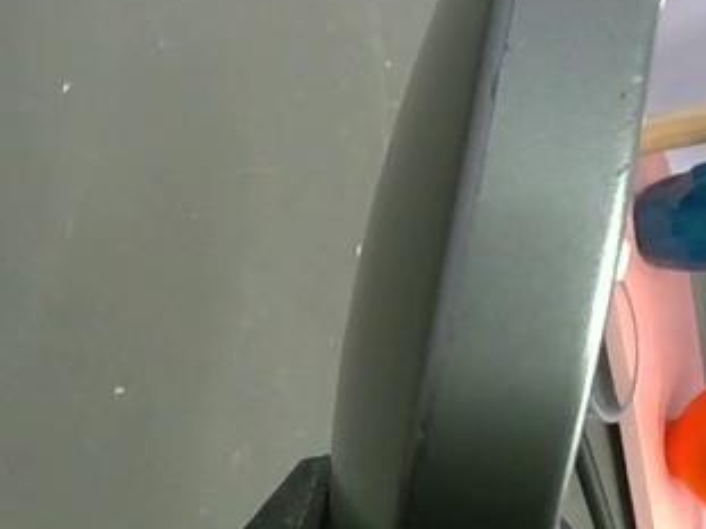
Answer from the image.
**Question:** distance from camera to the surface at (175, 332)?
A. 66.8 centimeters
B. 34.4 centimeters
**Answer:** B

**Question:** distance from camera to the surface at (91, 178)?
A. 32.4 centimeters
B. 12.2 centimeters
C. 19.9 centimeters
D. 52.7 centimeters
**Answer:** A

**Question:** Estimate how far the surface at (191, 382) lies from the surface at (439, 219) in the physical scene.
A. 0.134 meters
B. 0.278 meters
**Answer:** B

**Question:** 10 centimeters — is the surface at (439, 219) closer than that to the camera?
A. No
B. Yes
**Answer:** B

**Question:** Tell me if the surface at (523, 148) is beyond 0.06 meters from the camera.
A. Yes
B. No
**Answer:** A

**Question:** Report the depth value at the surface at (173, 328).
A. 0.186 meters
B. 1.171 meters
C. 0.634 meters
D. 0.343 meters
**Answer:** D

